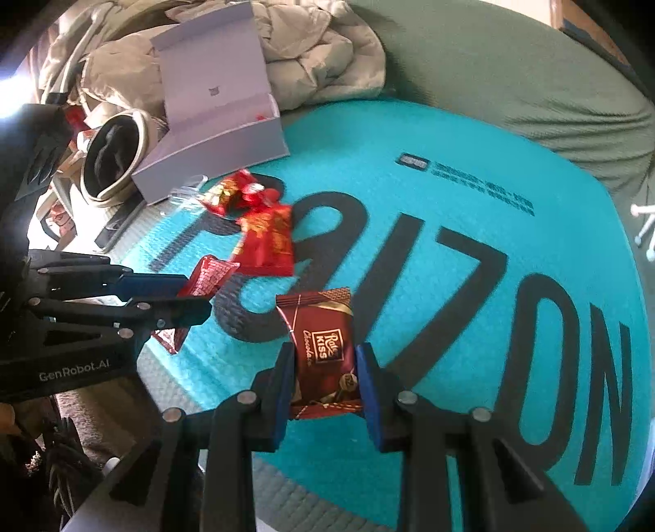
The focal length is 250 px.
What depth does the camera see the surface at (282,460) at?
0.118 meters
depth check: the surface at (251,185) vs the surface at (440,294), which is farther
the surface at (251,185)
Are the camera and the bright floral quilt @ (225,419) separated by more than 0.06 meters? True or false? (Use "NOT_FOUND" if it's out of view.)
NOT_FOUND
